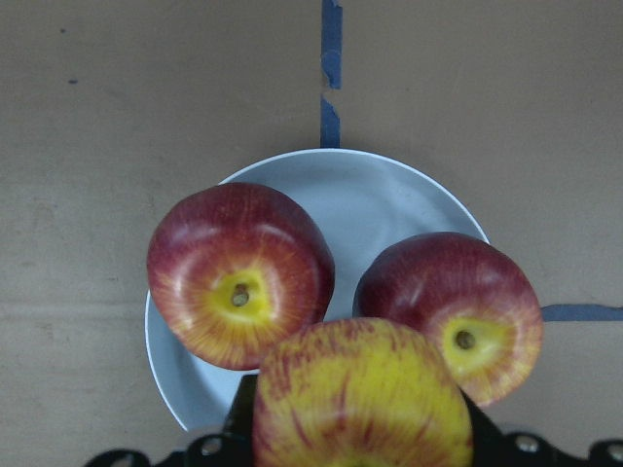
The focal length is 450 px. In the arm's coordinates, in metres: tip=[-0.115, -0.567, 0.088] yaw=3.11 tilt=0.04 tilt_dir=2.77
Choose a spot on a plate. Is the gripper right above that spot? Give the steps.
Plate: pixel (368, 201)
Where the gripper would land: (330, 325)
Error right in the picture ~ 0.020 m
Error up in the picture ~ 0.066 m
Picture right, in the arm's axes = (cos(yaw), sin(yaw)) = (cos(3.11), sin(3.11)) = (-1.000, 0.032)
Picture up, in the arm's axes = (-sin(yaw), cos(yaw)) = (-0.032, -1.000)
Move = error right * picture right + error up * picture up = 0.020 * (-1.000, 0.032) + 0.066 * (-0.032, -1.000) = (-0.022, -0.065) m
New position = tip + move = (-0.115, -0.567) + (-0.022, -0.065) = (-0.137, -0.632) m
Length of the move = sqrt((-0.022)**2 + (-0.065)**2) = 0.069 m
Lined up (within 0.02 m)? 0.069 >= 0.02, so no
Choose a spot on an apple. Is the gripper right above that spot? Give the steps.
Apple: pixel (240, 268)
Where the gripper would land: (330, 325)
Error right in the picture ~ -0.037 m
Error up in the picture ~ 0.045 m
Picture right, in the arm's axes = (cos(yaw), sin(yaw)) = (cos(3.11), sin(3.11)) = (-1.000, 0.032)
Picture up, in the arm's axes = (-sin(yaw), cos(yaw)) = (-0.032, -1.000)
Move = error right * picture right + error up * picture up = -0.037 * (-1.000, 0.032) + 0.045 * (-0.032, -1.000) = (0.036, -0.046) m
New position = tip + move = (-0.115, -0.567) + (0.036, -0.046) = (-0.079, -0.613) m
Length of the move = sqrt(0.036**2 + (-0.046)**2) = 0.058 m
Lined up (within 0.02 m)? 0.058 >= 0.02, so no
